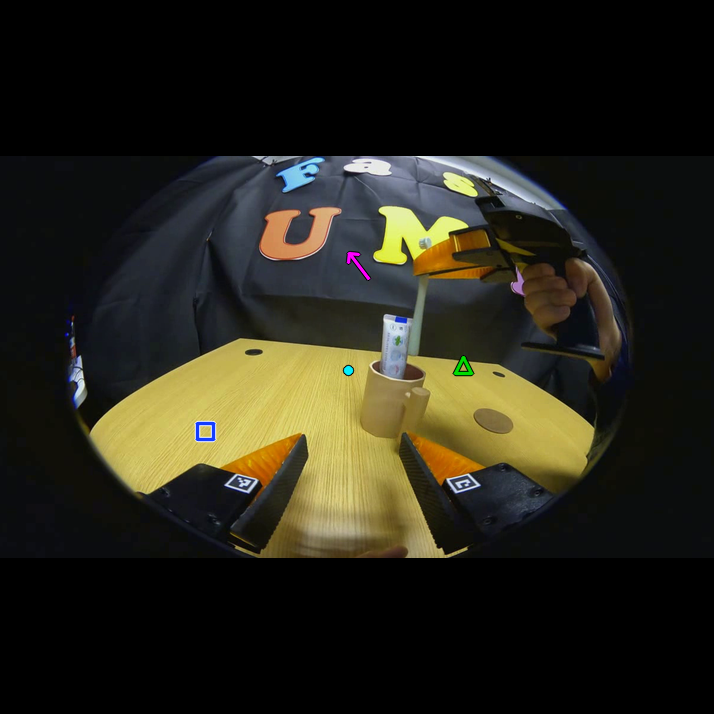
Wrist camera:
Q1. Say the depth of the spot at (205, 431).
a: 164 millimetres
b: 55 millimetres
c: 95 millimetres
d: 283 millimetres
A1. a

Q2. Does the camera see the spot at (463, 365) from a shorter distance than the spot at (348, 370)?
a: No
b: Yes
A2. a

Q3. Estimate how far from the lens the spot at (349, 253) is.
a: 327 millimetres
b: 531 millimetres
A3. b

